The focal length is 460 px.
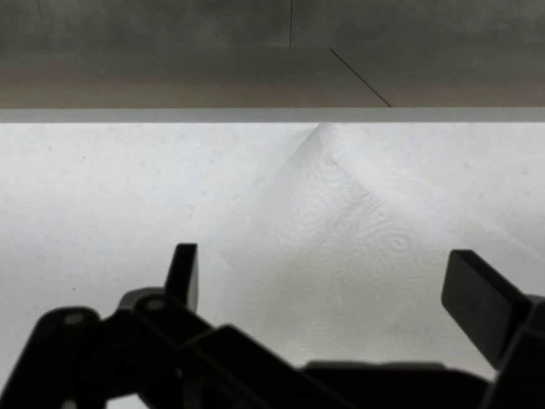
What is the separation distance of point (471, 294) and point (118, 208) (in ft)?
0.814

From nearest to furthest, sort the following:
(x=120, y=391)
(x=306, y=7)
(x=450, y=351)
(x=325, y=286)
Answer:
(x=120, y=391)
(x=325, y=286)
(x=450, y=351)
(x=306, y=7)

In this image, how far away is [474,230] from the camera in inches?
12.94

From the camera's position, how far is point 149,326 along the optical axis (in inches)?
4.12

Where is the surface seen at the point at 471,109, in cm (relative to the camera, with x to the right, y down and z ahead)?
(13.0, -6.3, 31.5)

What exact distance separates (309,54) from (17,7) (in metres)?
0.776

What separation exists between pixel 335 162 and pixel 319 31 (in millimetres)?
969

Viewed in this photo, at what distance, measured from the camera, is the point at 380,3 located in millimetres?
1110

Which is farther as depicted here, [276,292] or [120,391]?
[276,292]

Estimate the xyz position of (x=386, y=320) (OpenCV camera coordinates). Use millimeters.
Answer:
(77, 79, 319)

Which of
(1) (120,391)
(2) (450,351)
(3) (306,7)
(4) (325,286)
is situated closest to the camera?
(1) (120,391)

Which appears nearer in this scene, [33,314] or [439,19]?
[33,314]

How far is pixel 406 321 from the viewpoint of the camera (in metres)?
0.334

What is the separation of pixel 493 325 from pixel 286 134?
0.625 ft

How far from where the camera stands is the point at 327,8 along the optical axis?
1.111 meters

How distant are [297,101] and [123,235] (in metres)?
0.209

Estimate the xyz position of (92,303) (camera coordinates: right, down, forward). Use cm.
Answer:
(-14.4, 8.0, 35.8)

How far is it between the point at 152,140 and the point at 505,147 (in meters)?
0.227

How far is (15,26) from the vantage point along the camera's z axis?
113.0cm

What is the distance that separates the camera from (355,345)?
0.336 meters

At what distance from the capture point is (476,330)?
0.144 meters

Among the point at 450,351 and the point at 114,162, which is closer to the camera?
the point at 114,162

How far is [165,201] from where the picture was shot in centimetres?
32.1
